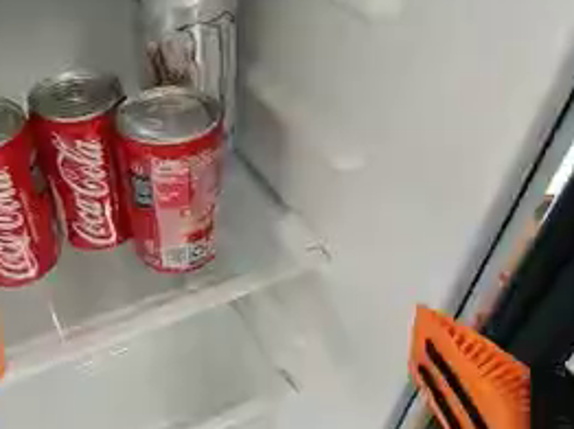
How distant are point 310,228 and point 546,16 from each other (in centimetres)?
20.1

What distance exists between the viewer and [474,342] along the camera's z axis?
165 mm

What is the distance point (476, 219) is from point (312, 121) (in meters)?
0.115

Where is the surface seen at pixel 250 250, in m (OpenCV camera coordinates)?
(-0.025, 0.024, 0.347)

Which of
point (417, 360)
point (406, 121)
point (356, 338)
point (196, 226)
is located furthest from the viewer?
point (356, 338)

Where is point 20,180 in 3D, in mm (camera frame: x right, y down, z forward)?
(-141, -18, 260)

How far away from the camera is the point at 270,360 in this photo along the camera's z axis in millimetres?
477

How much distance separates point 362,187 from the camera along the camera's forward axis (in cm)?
29.4

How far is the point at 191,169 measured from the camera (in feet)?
0.883

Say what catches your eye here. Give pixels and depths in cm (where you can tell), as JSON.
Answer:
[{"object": "shelf", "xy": [134, 327]}, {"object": "red can", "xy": [169, 182], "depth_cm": 27.0}]

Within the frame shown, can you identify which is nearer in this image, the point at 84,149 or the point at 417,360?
the point at 417,360

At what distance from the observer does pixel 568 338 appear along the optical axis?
23.2 centimetres

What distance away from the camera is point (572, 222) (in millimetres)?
214

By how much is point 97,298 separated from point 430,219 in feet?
0.632

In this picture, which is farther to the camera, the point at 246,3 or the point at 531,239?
the point at 246,3

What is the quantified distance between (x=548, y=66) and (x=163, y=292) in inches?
8.91

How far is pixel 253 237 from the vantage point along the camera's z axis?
14.02 inches

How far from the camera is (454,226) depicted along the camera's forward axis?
250mm
